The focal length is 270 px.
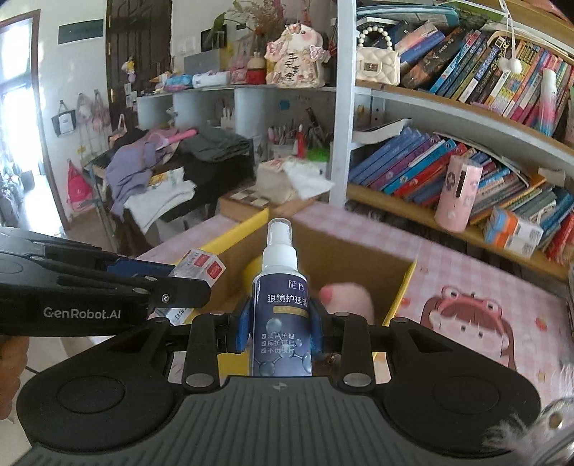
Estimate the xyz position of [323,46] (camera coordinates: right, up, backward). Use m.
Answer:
(0.119, 0.506, -0.563)

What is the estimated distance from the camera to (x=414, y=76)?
0.489 meters

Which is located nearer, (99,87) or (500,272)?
(500,272)

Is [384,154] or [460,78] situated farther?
[384,154]

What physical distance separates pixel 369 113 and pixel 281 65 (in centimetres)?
33.6

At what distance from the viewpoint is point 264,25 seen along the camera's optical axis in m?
0.689

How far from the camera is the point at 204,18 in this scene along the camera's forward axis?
0.970 meters

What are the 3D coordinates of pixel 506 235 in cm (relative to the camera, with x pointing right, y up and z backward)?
(53.4, 0.8, -45.6)

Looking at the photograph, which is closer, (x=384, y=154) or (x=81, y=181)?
(x=384, y=154)

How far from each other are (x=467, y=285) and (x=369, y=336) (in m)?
0.504

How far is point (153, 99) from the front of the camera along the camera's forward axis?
3.919 feet

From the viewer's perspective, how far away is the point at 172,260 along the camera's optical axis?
498 millimetres

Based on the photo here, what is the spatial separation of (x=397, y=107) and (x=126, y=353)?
0.898 metres

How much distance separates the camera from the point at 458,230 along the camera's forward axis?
526mm

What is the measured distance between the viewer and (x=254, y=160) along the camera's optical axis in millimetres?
921

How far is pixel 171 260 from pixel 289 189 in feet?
0.927

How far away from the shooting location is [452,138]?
1.700ft

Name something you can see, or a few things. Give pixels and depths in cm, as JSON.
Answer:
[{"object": "dark-blue spray bottle", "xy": [282, 305], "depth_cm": 12.5}]
